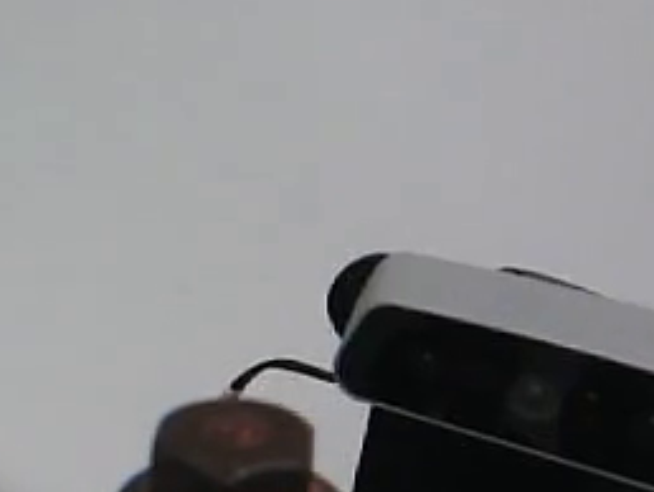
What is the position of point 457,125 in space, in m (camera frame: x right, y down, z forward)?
(0.061, -0.057, 0.604)

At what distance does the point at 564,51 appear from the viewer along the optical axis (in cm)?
58.4

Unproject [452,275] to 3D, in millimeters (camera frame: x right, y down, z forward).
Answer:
(23, 5, 232)

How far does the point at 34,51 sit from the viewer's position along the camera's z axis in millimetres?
645

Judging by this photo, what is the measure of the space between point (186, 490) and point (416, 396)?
5.43 inches

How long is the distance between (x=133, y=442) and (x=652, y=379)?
0.51 meters

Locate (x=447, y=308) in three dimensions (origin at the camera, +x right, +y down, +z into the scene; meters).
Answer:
(0.021, 0.011, 0.225)

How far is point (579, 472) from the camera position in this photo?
9.30 inches

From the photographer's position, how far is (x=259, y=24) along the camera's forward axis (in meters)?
0.61

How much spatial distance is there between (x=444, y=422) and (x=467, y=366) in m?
0.01

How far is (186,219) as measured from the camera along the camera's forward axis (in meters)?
0.65

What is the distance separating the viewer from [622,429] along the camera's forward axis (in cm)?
22.0

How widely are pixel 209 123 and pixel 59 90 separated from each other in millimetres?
84

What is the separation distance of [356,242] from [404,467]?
38.5 centimetres

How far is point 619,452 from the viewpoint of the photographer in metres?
0.22

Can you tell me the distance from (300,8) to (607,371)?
1.369 ft

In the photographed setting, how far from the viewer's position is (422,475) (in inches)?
9.72

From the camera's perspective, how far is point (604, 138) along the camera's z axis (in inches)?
23.23
